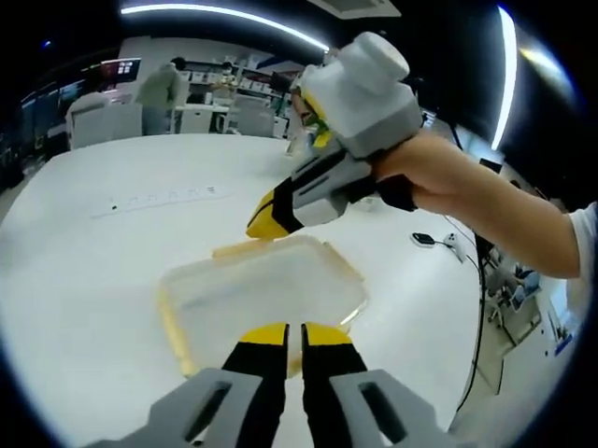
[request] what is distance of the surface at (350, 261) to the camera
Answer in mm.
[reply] 334 millimeters.
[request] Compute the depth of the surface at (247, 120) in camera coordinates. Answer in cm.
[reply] 217.5 centimeters.
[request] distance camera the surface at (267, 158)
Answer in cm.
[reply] 67.7 centimeters.
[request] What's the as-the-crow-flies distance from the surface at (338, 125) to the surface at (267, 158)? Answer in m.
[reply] 0.614 meters.
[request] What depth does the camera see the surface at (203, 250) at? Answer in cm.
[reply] 25.4 centimeters.
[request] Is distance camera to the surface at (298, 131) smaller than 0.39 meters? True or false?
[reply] False.
